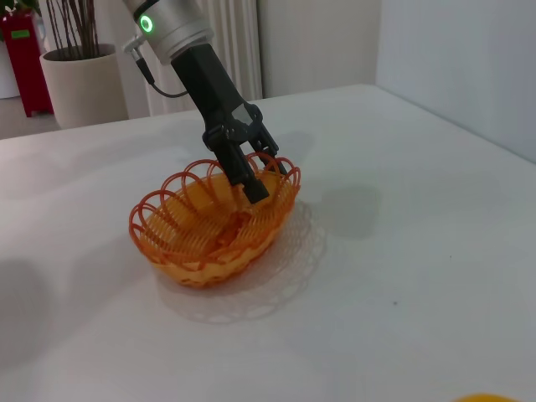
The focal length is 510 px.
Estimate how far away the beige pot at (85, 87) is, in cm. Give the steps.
Physical span ~ 28.2 cm
Edges: (49, 93), (120, 78)
Span in pixels = sqrt((120 - 49)**2 + (93 - 78)**2) = 73 px
Distance = focal length * physical span / span in pixels = 510 * 28.2 / 73 = 197.0 cm
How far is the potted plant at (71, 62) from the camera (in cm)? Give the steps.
Physical span ~ 27.1 cm
Edges: (43, 68), (114, 54)
Span in pixels = sqrt((114 - 43)**2 + (68 - 54)**2) = 72 px
Distance = focal length * physical span / span in pixels = 510 * 27.1 / 72 = 192.0 cm
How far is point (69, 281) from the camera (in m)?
0.401
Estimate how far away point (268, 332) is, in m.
0.338
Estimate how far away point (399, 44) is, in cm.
74.3
